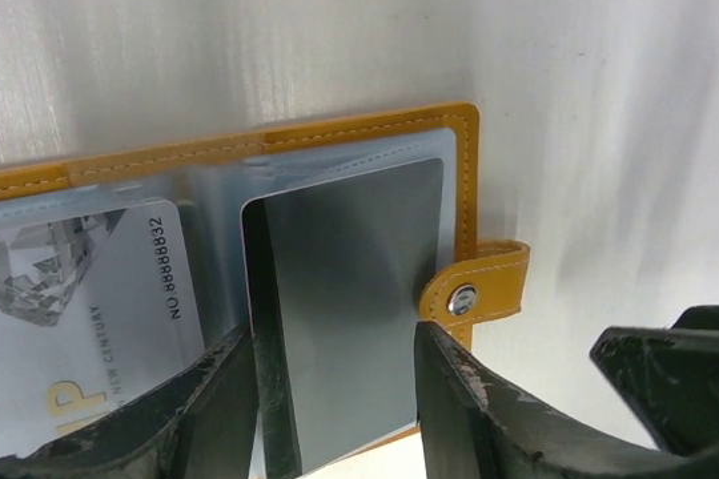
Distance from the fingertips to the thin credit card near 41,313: 6.9 cm.
